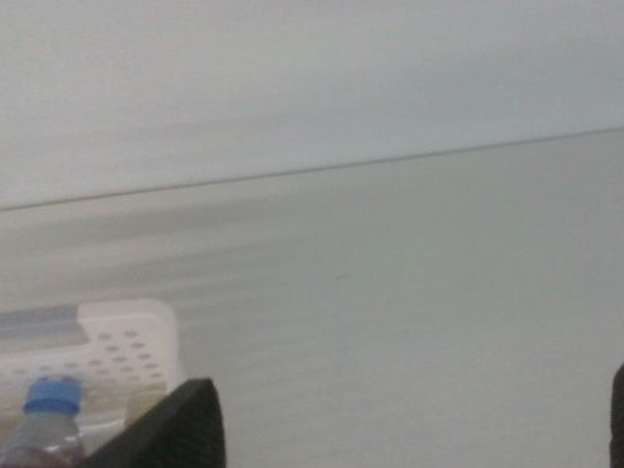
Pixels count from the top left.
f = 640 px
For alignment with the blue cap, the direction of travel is left.
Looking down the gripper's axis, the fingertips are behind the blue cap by 26.4 cm.
